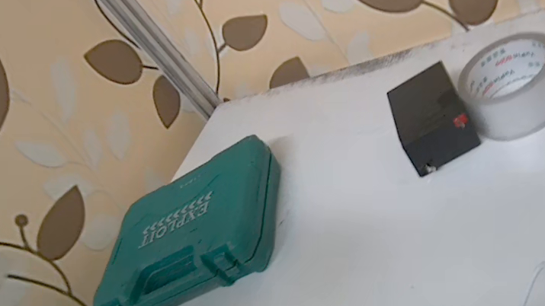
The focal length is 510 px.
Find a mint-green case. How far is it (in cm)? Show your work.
Location: (194, 238)
Edges: (96, 294), (277, 190)
Size in the image = sqrt((277 - 96)^2 + (294 - 190)^2) = 209 px
Physical size: about 26.6 cm
Depth = focal length * physical size / size in the image = 510 * 26.6 / 209 = 64.9 cm
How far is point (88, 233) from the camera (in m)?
0.828
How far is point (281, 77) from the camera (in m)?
0.851
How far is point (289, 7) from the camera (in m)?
0.742
